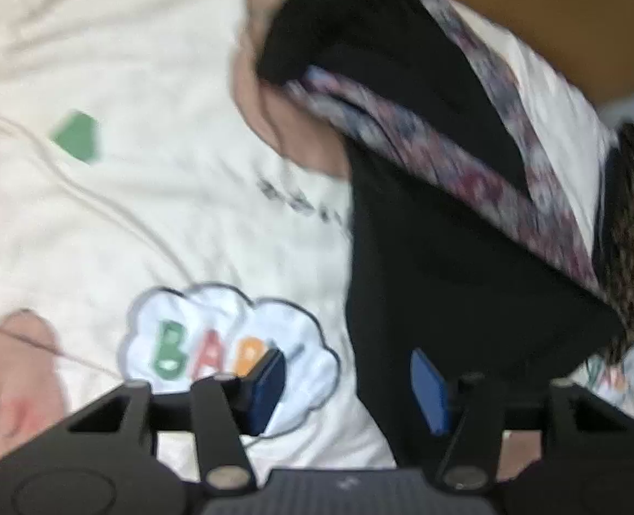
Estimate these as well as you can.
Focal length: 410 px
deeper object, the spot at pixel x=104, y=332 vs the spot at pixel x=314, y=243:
spot at pixel x=314, y=243
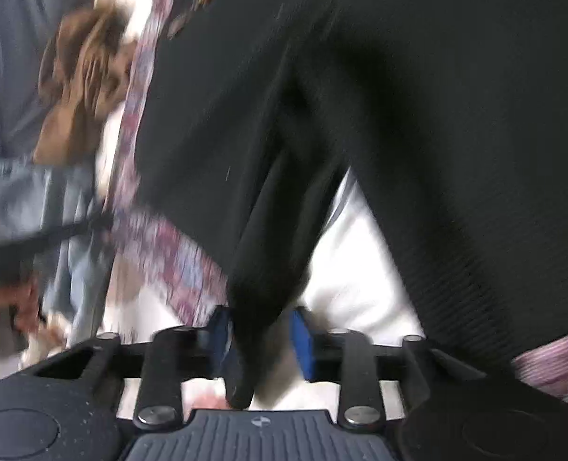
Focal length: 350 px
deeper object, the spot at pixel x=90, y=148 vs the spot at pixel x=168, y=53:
spot at pixel x=90, y=148
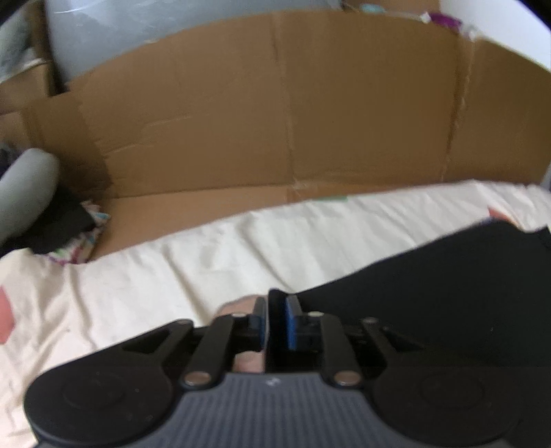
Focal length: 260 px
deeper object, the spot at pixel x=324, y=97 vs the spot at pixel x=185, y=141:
spot at pixel x=185, y=141
